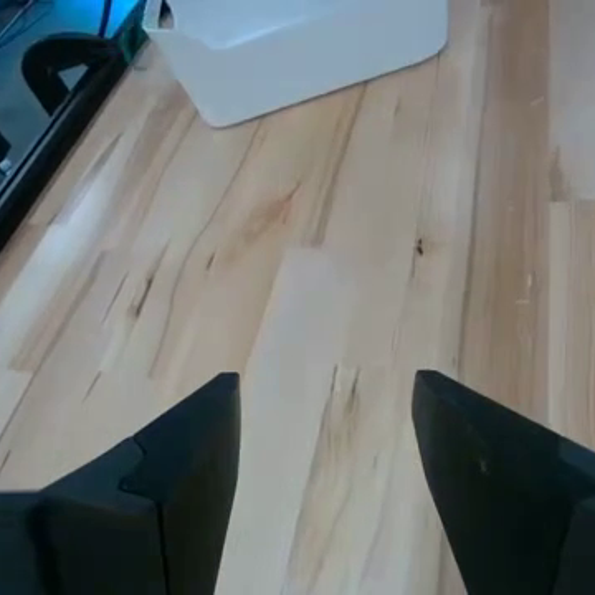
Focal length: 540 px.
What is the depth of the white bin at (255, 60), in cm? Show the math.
Actual span ≈ 16.2 cm
Edge pixels: (169, 63), (414, 63)
Span in the image = 414 − 169 = 245 px
Depth = focal length × actual span / span in the image = 540 × 16.2 / 245 = 35.7 cm
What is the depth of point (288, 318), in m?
0.267
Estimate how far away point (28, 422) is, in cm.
28.3
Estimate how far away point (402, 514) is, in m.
0.197
